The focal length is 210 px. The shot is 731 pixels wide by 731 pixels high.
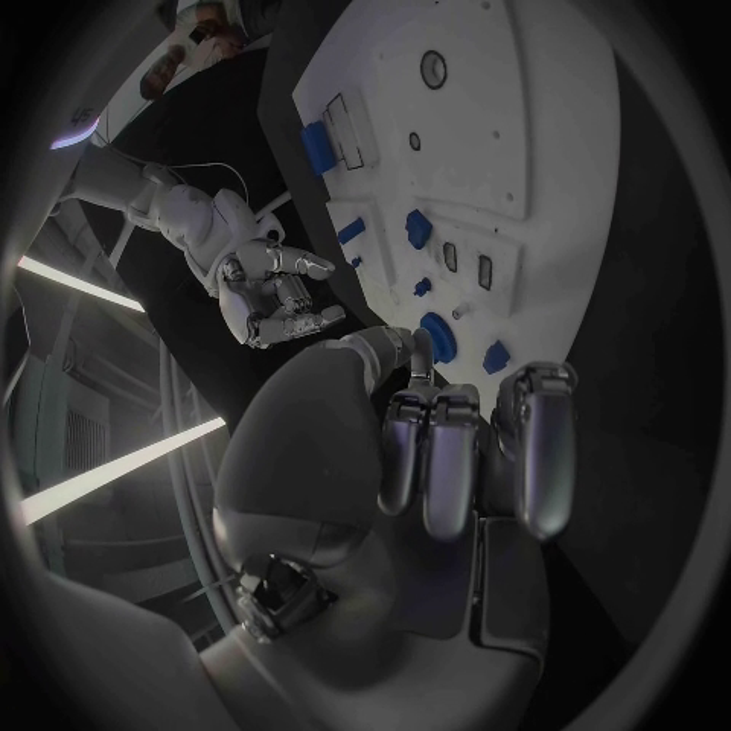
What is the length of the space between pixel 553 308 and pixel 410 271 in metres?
0.168

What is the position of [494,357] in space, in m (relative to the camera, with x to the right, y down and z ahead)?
(0.109, -0.007, 0.162)

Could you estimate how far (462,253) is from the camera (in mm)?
151

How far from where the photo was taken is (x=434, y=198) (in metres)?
0.142

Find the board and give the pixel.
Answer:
[533,183]

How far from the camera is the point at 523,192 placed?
7.8 centimetres

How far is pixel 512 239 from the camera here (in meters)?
0.107

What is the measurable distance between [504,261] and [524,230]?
0.076 feet

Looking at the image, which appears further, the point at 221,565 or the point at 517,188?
the point at 221,565

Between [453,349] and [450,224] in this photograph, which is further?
[453,349]

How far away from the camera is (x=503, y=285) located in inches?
5.07

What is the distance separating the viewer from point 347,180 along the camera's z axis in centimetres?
24.7

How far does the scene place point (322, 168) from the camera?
0.235 metres

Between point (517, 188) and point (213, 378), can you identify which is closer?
point (517, 188)

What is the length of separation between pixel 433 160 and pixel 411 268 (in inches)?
4.68

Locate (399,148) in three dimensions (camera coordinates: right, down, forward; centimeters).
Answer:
(2.6, -14.9, 13.8)

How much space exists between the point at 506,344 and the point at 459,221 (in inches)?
3.65

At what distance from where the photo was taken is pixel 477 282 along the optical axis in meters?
0.153
